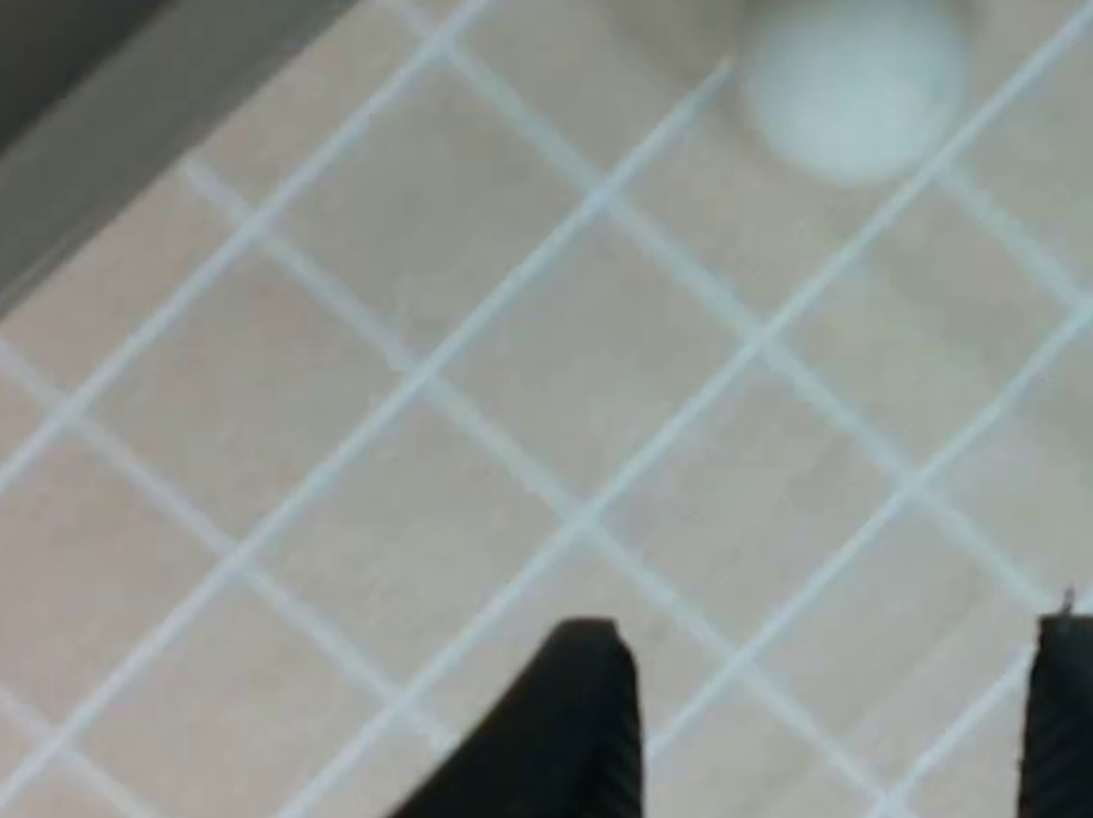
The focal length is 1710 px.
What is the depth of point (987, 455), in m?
0.313
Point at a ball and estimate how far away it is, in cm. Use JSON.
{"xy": [857, 36], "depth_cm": 26.8}
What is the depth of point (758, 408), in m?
0.309
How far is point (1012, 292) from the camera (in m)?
0.311
